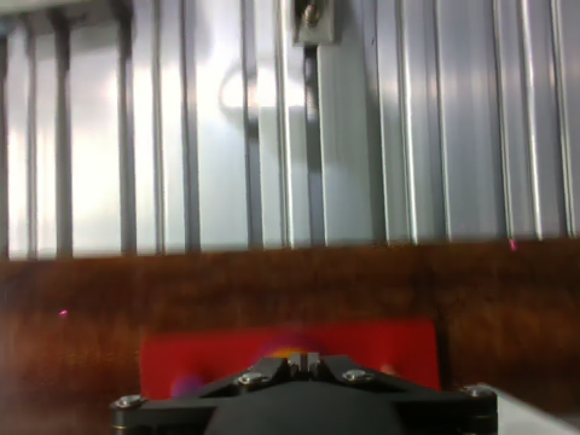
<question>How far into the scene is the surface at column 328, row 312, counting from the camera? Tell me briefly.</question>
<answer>Depth: 13.3 inches.</answer>
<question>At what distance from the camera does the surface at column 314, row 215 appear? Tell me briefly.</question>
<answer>Roughly 13.5 inches from the viewpoint.</answer>
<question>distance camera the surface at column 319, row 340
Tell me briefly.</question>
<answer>It's 12.9 inches away.</answer>
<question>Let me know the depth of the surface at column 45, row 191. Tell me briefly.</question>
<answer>Depth: 13.7 inches.</answer>
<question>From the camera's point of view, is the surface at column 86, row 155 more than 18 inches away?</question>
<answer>no</answer>
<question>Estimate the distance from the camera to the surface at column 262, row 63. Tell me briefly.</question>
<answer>I'd say 13.7 inches.</answer>
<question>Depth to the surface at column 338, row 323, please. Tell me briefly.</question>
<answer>13.2 inches.</answer>
